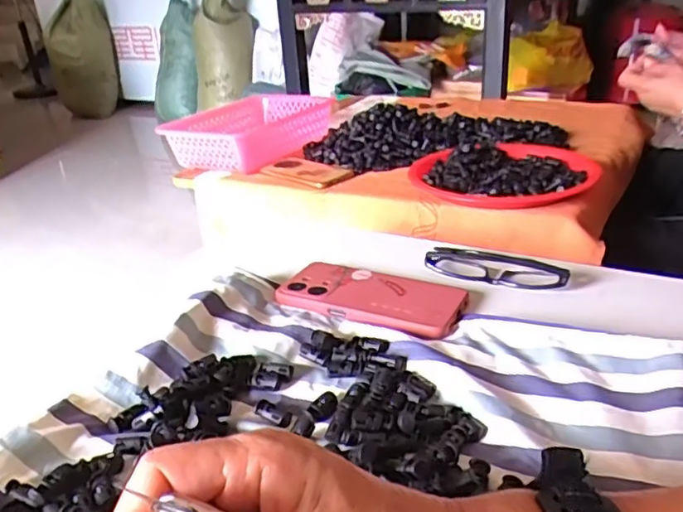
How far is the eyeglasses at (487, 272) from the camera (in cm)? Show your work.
Opposite edges: (425, 257), (569, 281)
Physical size across the view ≈ 14.2 cm
Apparent size = √((569 - 425)² + (281 - 257)²) = 146 px
Focal length ≈ 600 px
Distance = focal length × physical size / apparent size = 600 × 14.2 / 146 = 58.4 cm
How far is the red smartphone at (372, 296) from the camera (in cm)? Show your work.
Opposite edges: (285, 282), (461, 316)
Physical size across the view ≈ 16.6 cm
Apparent size = √((461 - 285)² + (316 - 282)²) = 179 px
Distance = focal length × physical size / apparent size = 600 × 16.6 / 179 = 55.6 cm
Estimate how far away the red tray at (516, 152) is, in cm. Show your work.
Opposite edges: (408, 175), (601, 175)
Physical size across the view ≈ 28.5 cm
Apparent size = 601 - 408 = 193 px
Distance = focal length × physical size / apparent size = 600 × 28.5 / 193 = 88.6 cm
